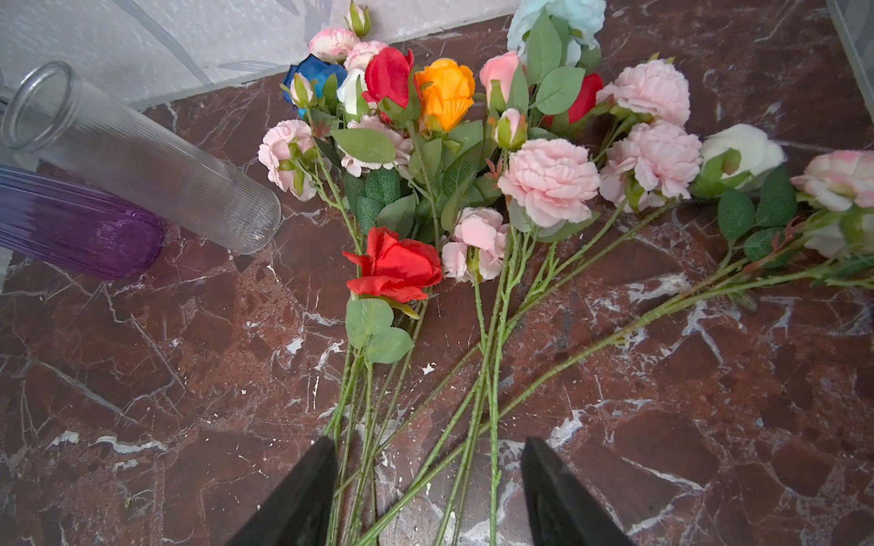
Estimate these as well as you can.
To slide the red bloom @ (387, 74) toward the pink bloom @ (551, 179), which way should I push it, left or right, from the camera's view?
right
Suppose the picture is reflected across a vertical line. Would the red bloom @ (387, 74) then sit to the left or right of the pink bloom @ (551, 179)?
right
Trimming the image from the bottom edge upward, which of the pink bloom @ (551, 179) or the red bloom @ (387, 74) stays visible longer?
the red bloom
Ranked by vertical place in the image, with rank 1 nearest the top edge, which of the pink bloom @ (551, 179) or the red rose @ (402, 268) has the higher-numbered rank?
the red rose
